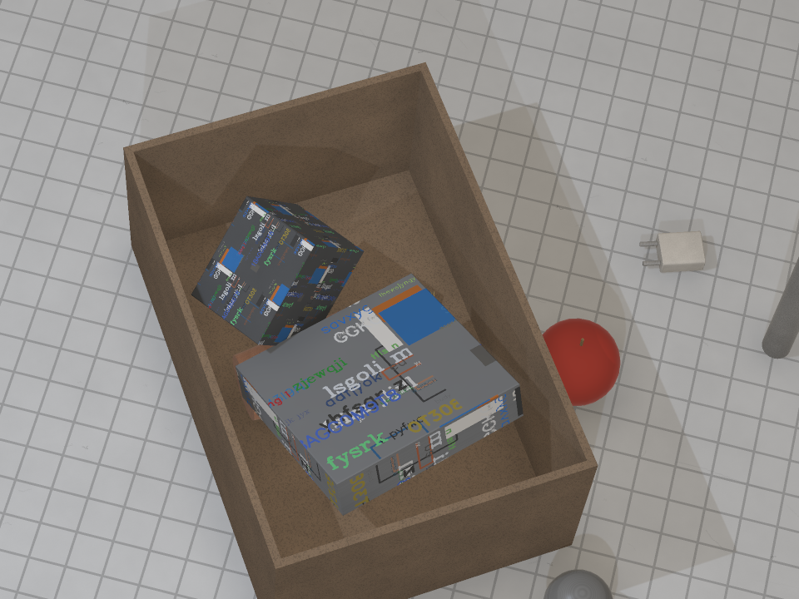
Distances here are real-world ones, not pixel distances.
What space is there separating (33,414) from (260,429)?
7.48 inches

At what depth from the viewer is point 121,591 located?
80.13 inches

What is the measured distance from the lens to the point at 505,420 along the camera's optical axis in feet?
6.449

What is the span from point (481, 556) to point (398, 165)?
38.1cm

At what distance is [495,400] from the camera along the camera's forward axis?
6.379 ft

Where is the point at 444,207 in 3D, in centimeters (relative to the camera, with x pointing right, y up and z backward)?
(3.8, 7.8, -213.4)

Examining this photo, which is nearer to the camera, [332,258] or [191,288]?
[332,258]

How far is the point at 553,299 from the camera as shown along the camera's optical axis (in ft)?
7.137

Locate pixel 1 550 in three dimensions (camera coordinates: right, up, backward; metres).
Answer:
(-0.324, -0.204, -2.045)

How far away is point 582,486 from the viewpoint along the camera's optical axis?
195.3 centimetres

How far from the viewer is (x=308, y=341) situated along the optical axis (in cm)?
200.7

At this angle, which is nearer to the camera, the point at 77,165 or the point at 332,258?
the point at 332,258

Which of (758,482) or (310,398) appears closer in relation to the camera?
(310,398)

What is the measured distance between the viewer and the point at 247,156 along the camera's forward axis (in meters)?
2.096

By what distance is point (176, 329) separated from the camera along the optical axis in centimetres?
203.1

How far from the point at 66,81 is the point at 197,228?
19.4 centimetres

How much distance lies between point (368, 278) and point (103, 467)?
11.14 inches
